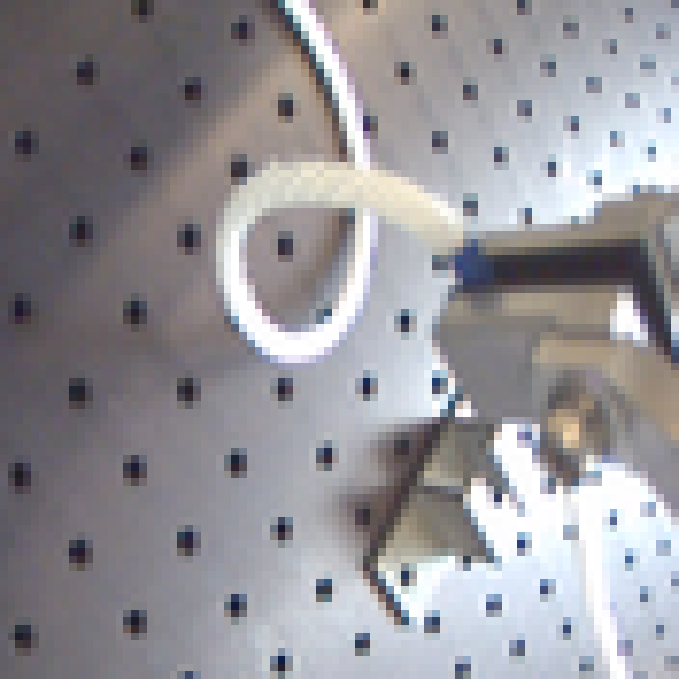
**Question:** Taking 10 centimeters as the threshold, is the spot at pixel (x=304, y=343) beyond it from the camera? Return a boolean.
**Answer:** True

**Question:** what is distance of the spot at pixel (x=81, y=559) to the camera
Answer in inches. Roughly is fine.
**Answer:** Approximately 9 inches.

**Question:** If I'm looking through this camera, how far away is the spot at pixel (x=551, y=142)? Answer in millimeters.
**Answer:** Approximately 343 millimeters.

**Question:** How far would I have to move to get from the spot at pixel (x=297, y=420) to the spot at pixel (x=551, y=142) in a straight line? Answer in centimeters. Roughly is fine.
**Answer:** Approximately 16 centimeters.

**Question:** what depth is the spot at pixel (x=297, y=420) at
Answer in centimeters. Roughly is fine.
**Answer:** Approximately 26 centimeters.

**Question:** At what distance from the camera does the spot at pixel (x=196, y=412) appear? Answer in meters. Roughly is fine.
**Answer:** Approximately 0.24 meters.

